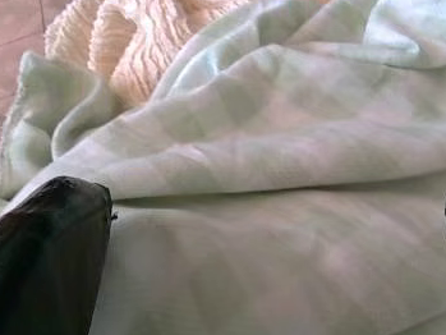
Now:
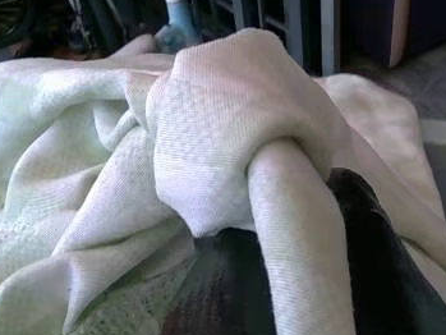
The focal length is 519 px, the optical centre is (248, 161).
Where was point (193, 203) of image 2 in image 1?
moved
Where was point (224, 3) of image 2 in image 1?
out of view
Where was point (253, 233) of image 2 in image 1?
moved
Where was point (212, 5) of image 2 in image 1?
out of view
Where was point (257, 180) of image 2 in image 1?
moved
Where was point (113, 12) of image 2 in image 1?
out of view
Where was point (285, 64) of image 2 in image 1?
moved
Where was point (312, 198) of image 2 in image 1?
moved
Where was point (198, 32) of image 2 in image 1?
out of view
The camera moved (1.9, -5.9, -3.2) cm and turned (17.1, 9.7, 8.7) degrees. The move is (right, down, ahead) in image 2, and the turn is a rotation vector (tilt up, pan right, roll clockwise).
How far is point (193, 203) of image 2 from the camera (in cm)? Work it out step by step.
In image 1: it moved, so can't triangulate
Estimated depth ~ 6.9 cm
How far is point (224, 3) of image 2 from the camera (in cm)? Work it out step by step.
In image 1: out of view, so can't triangulate
Estimated depth ~ 128.0 cm
